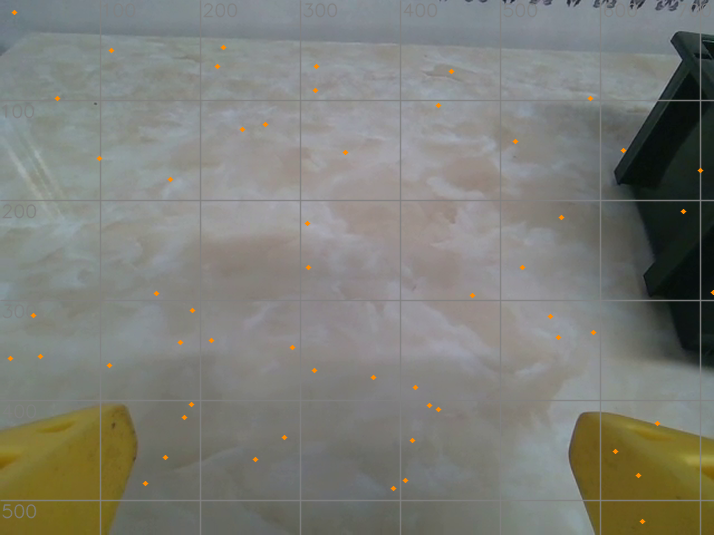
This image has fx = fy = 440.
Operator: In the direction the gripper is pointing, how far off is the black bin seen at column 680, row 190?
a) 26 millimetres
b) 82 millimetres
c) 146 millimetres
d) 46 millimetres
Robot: c
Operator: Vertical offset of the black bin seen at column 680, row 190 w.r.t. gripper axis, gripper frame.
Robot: 13 millimetres up
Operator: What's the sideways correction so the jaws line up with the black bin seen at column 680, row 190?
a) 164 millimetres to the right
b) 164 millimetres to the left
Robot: a
